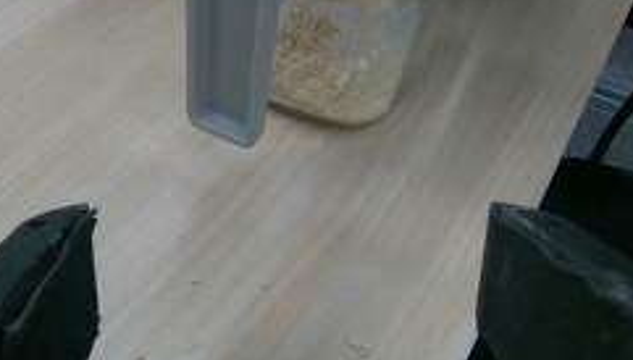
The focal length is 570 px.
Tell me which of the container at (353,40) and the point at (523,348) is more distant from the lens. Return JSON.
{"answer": "container at (353,40)"}

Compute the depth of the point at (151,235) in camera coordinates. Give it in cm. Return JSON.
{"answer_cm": 16.0}

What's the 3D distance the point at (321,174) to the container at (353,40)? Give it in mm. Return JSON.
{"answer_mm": 42}

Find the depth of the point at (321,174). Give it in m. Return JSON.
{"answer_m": 0.183}

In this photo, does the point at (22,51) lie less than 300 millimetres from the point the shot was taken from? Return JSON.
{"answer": true}

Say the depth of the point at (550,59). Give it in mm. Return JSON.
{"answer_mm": 236}

